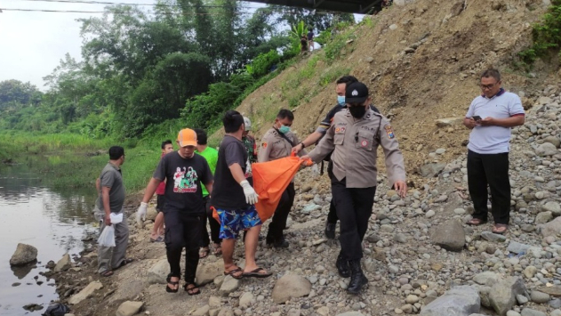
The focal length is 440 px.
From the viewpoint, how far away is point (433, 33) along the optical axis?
371 inches

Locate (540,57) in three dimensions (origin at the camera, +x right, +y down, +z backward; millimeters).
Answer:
(4723, -1828, -7975)

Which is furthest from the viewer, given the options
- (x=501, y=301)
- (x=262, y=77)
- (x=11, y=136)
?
(x=11, y=136)

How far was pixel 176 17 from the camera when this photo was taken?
2546 cm

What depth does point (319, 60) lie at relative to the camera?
1373 centimetres

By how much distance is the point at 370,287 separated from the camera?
13.1 ft

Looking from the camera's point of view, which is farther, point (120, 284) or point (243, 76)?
point (243, 76)

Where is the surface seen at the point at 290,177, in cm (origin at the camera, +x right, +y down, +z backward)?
(10, 20, -451)

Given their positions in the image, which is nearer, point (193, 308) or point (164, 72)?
point (193, 308)

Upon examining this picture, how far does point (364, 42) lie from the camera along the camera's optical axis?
11.7m

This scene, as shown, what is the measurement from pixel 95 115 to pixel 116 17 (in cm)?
2025

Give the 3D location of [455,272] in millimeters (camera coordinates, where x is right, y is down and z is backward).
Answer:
(1631, 1068, -4085)

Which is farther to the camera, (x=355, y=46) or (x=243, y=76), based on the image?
(x=243, y=76)

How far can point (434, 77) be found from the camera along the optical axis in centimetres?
850

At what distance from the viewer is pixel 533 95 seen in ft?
24.4

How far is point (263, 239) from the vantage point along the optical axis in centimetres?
540

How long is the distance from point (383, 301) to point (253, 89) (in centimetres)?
1584

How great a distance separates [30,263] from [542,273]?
7434 millimetres

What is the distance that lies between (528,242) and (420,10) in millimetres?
7666

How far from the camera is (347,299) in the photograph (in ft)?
12.7

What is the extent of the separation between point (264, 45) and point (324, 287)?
2231 centimetres

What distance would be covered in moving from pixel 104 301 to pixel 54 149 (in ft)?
101

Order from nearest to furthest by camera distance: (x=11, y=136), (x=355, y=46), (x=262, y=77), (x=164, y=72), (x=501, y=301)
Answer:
(x=501, y=301) < (x=355, y=46) < (x=262, y=77) < (x=164, y=72) < (x=11, y=136)
